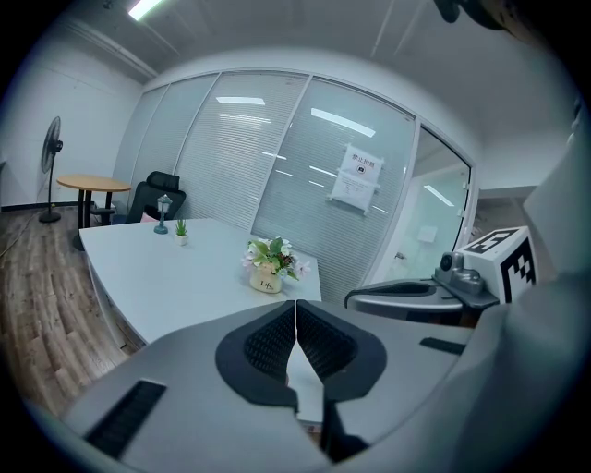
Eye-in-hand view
real distance the point at column 414, row 163 to the point at column 265, row 122: 138.1 centimetres
the point at column 234, row 212 z distance from camera: 114.7 centimetres
the point at column 344, row 133 depth estimate: 98.5 centimetres
sensor-to-point at column 182, row 195 distance: 111.2 centimetres
the point at column 170, row 269 vs the point at column 265, row 122 farther: the point at column 265, row 122
the point at column 414, row 163/the point at column 416, row 231 farther from lens: the point at column 416, row 231
